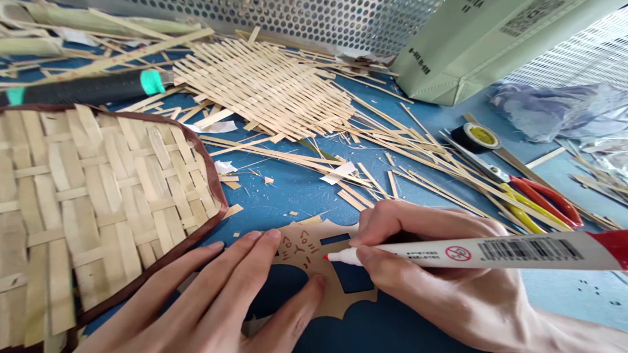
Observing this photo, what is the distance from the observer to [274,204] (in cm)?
16.0

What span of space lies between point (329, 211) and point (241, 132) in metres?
0.15

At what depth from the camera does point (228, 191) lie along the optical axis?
0.15 metres

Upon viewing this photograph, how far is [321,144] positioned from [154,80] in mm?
197

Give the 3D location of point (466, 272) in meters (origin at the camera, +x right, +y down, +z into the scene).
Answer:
(0.075, 0.064, 0.102)

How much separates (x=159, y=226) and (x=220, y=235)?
1.77 inches

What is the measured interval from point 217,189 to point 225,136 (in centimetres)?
8.8

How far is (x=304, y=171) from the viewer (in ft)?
0.64

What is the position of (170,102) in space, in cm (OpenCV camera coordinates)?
(-15.8, -10.8, 18.1)

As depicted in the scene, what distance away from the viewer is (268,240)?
0.411 feet

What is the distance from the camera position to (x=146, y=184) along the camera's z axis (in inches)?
4.64

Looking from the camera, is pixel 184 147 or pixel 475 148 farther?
pixel 475 148

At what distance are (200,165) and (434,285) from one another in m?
0.18

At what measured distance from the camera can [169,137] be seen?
138 millimetres

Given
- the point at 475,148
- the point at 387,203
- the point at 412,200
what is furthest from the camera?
the point at 475,148

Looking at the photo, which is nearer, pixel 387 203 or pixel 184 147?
pixel 387 203

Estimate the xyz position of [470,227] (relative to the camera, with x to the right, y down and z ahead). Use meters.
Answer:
(0.079, 0.036, 0.108)

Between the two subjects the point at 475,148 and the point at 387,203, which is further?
the point at 475,148

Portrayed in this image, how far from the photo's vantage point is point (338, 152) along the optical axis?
0.23 meters

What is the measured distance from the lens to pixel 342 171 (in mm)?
207

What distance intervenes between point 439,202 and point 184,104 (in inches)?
12.94

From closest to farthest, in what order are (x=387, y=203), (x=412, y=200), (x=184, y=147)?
(x=387, y=203)
(x=184, y=147)
(x=412, y=200)

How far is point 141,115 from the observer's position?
13.4cm
